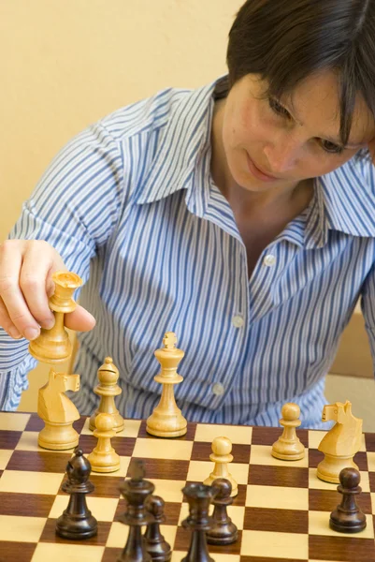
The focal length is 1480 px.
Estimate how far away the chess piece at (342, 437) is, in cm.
123.8
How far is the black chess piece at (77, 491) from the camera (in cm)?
112.3
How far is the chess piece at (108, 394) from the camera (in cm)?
132.5
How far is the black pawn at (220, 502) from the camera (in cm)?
111.7
